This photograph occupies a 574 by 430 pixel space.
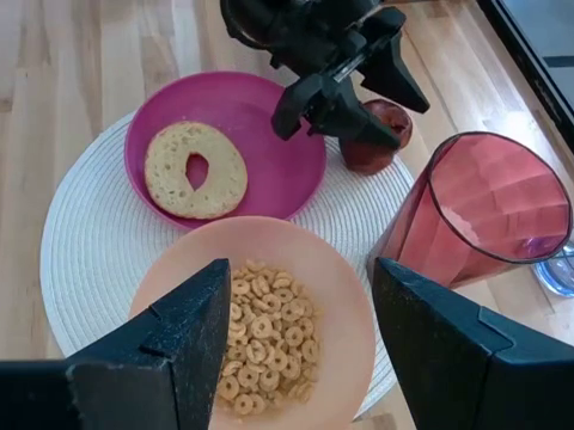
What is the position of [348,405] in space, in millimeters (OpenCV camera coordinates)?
(41, 128, 264)

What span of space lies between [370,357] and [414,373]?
0.202 metres

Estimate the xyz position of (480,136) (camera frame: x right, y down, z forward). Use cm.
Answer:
(12.4, -5.0, 25.5)

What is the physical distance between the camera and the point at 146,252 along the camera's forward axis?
13.76 inches

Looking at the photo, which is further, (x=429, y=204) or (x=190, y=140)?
(x=190, y=140)

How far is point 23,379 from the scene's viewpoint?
0.110 ft

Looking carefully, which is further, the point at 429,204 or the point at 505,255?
the point at 505,255

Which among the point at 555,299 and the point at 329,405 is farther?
the point at 555,299

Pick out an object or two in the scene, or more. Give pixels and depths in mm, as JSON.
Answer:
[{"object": "bagel", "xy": [194, 170], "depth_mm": 379}]

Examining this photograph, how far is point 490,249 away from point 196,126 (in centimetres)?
27.9

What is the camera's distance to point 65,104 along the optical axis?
40.7 centimetres

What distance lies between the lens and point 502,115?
495 millimetres

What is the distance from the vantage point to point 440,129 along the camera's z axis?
0.470m

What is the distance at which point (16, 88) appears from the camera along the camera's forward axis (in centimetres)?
40.6

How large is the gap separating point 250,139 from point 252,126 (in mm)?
17

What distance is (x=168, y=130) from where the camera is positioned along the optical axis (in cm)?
37.8

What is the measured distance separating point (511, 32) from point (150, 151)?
0.516 metres

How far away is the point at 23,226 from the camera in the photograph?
0.343 m
